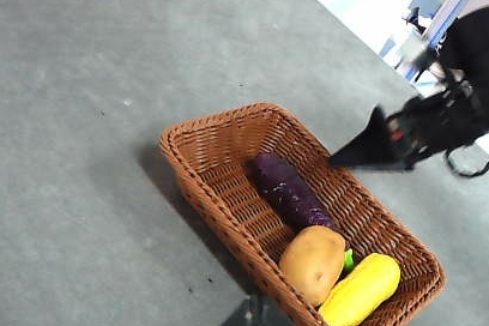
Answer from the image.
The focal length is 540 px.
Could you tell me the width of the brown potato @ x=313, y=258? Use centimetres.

Roughly 5.5 centimetres.

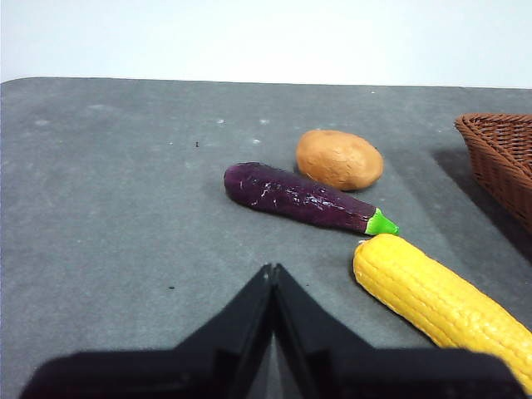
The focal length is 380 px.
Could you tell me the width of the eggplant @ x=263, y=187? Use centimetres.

Roughly 3.9 centimetres.

